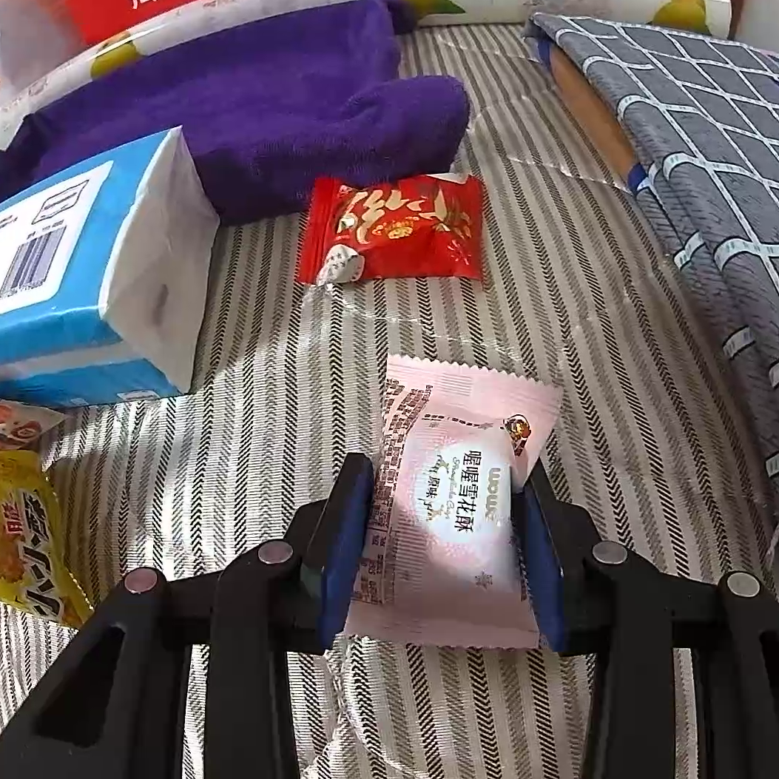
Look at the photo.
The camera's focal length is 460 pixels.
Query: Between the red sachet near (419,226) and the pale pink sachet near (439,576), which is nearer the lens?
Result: The pale pink sachet
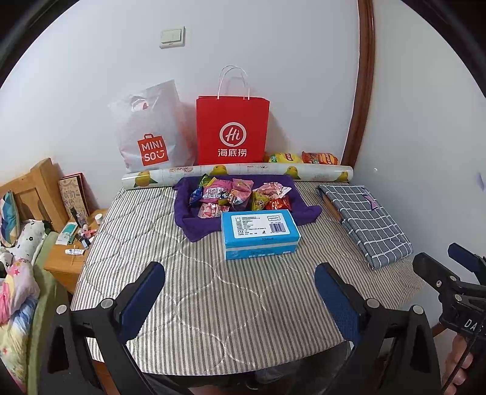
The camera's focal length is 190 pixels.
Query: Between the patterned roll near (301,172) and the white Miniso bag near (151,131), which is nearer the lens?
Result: The white Miniso bag
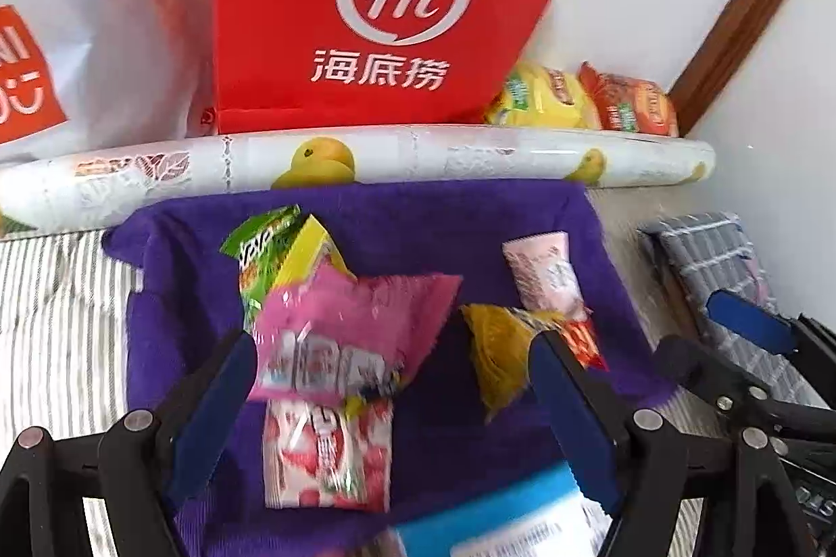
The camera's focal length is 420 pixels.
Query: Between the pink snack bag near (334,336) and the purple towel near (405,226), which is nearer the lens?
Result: The pink snack bag
